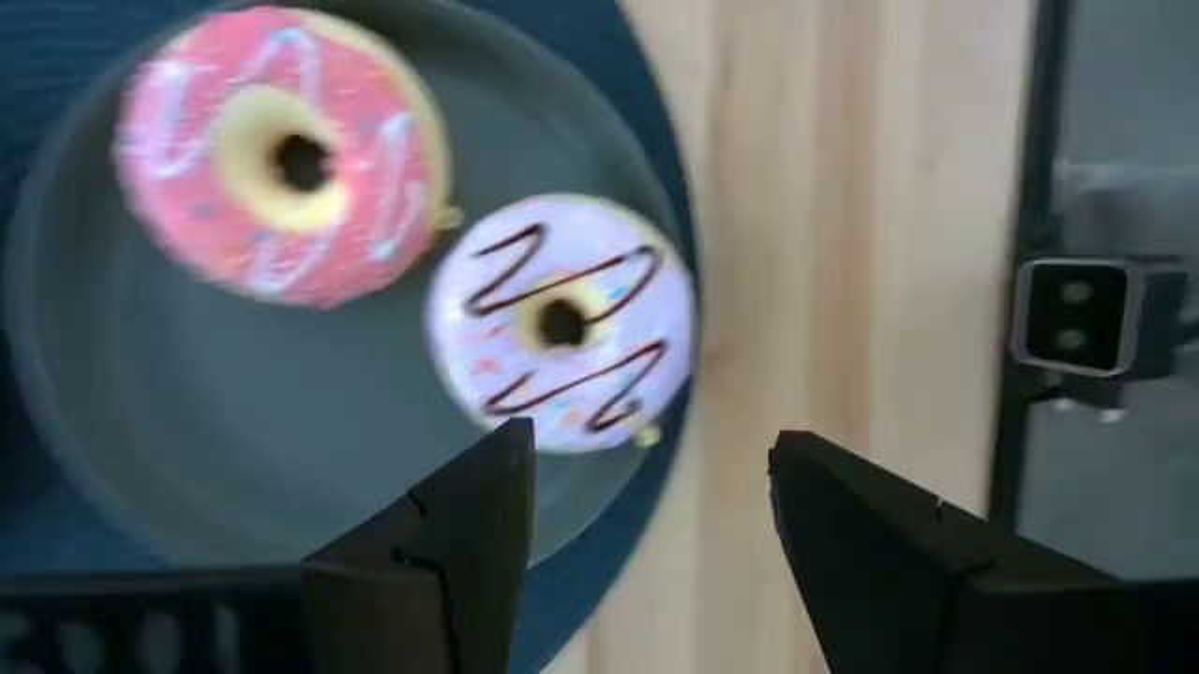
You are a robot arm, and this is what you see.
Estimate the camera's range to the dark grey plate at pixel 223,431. Along the camera's viewing axis, the dark grey plate at pixel 223,431 is 18.6 cm out.
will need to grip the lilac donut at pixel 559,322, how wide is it In reality, the lilac donut at pixel 559,322 is 7.8 cm wide.
